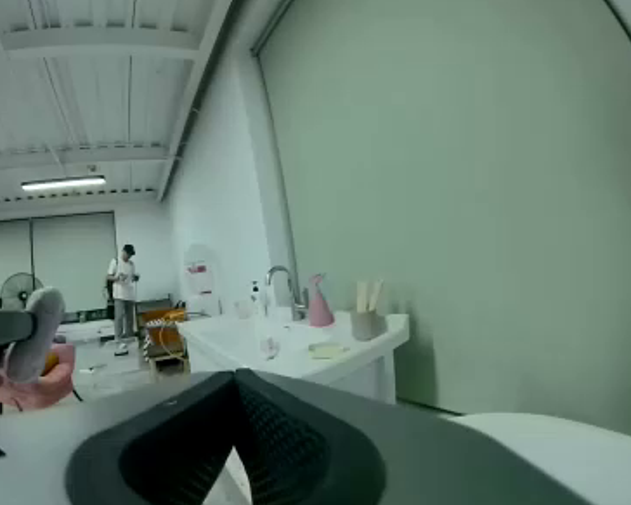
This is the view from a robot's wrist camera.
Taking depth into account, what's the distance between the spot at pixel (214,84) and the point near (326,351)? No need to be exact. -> That's roughly 231 centimeters.
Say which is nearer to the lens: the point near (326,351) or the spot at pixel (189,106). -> the point near (326,351)
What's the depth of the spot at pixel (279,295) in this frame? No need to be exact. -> Looks like 149 centimeters.
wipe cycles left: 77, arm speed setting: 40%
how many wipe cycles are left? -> 77 wipe cycles
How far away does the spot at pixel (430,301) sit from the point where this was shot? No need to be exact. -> 95 centimeters from the camera.
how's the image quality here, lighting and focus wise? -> It's evenly lit with a slight greenish tint, and the image is a bit soft.
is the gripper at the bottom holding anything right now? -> No, there's nothing visible held between its fingers.
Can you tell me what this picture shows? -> A wide-angle view past dark gripper fingers of a white-walled workshop, with a white counter holding a tap and a pink spray bottle, and a person in a cap standing in the background.
